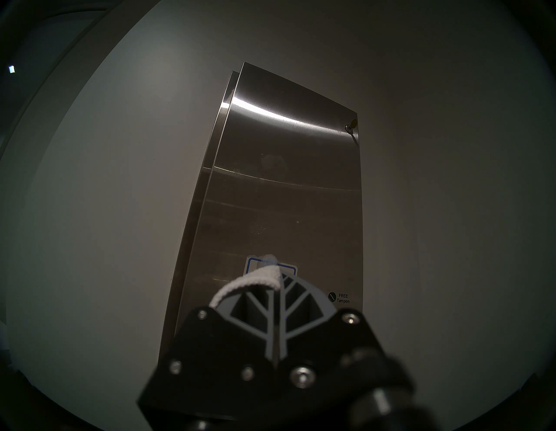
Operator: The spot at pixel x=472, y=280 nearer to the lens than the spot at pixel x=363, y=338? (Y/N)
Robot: N
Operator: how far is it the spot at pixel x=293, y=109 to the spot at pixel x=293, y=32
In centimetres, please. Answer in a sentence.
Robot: The distance separating the spot at pixel x=293, y=109 and the spot at pixel x=293, y=32 is roughly 43.0 cm.
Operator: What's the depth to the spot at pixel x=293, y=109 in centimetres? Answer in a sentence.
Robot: From where the picture was taken, the spot at pixel x=293, y=109 is about 43.1 cm away.
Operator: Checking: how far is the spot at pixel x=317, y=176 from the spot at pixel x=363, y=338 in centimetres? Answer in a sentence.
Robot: Between the spot at pixel x=317, y=176 and the spot at pixel x=363, y=338, the distance is 36.3 cm.
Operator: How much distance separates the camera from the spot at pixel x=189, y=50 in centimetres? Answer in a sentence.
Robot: The z-distance from the camera to the spot at pixel x=189, y=50 is 43.9 cm.
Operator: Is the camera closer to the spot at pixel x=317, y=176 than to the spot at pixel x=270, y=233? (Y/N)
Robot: N
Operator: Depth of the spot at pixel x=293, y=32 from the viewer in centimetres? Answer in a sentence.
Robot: The distance from the camera to the spot at pixel x=293, y=32 comes out to 61.8 cm.
